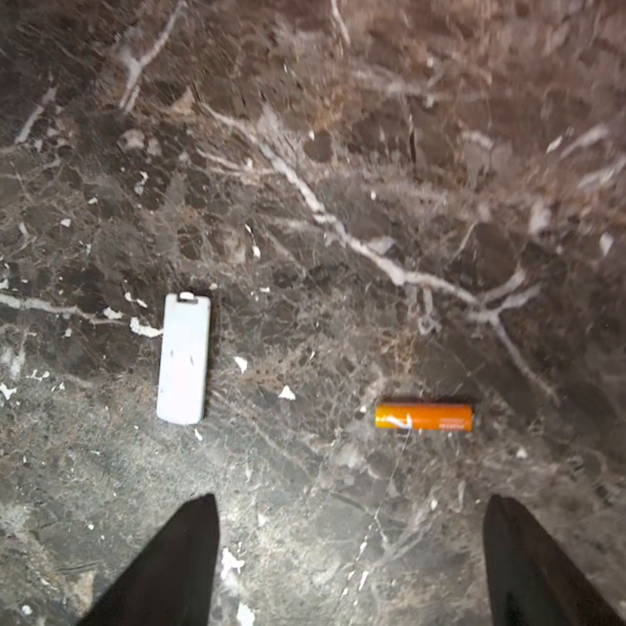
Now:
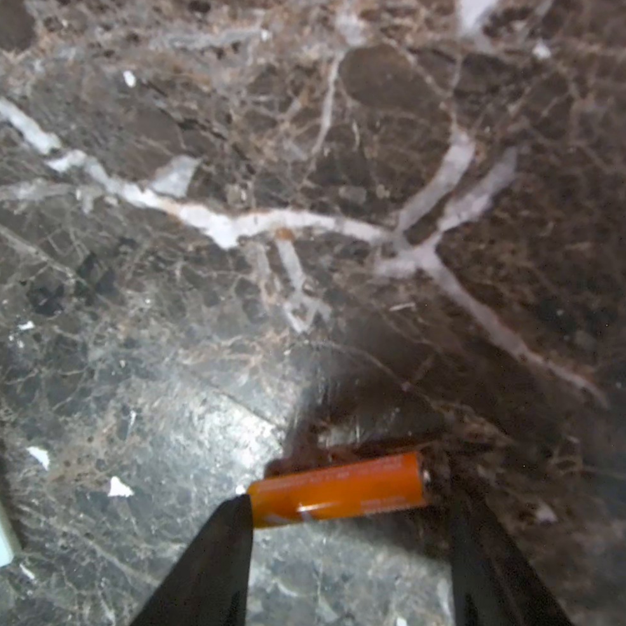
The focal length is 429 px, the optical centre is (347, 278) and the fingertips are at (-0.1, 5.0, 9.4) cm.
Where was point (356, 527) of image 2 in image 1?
[424, 442]
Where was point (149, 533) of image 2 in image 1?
[296, 424]
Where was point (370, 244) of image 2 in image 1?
[468, 303]
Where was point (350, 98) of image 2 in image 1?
[476, 240]
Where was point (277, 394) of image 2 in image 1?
[401, 362]
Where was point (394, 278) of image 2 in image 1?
[476, 321]
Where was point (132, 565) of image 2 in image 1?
[277, 442]
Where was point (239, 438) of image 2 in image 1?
[372, 380]
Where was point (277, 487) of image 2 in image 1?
[394, 406]
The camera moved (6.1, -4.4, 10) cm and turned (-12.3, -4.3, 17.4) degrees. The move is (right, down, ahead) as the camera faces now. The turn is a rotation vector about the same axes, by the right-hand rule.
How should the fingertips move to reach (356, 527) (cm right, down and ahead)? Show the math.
In image 1: (424, 442)
Lens distortion: small
Corrected for the turn = (424, 442) rotated by (12.3, 4.3, -17.4) degrees = (484, 313)
Shift in y = 313 - 527 = -214 px
Pixels from centre = 313 - 278 = 35 px
Depth = (focal length * move down - pixels from centre * move ahead) / shift = (429 * (-4.4) - 35 * 10) / (-214) = (-1887.6 - 350) / (-214) = -2237.6 / (-214) = 10.5 cm
Right of the camera ~ 0.2 cm
Down from the camera ~ 5.7 cm
Offset = (right, down, depth) - fingertips = (0.2, 5.7, 10.5) - (-0.1, 5.0, 9.4) = (0.3, 0.7, 1.1) cm
Between the fingers? maybe
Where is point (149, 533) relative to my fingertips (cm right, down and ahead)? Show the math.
In image 1: (296, 424)
Lens distortion: small
Corrected for the turn = (296, 424) rotated by (12.3, 4.3, -17.4) degrees = (360, 331)
Shift in x = 360 - 149 = 211 px
Pixels from centre = 360 - 347 = 13 px
Depth = (focal length * move right - pixels from centre * move ahead) / shift = (429 * 6.1 - 13 * 10) / 211 = (2616.9 - 130) / 211 = 2486.9 / 211 = 11.8 cm
Right of the camera ~ -5.5 cm
Down from the camera ~ 6.6 cm
Offset = (right, down, depth) - fingertips = (-5.5, 6.6, 11.8) - (-0.1, 5.0, 9.4) = (-5.4, 1.6, 2.4) cm
Between the fingers? no
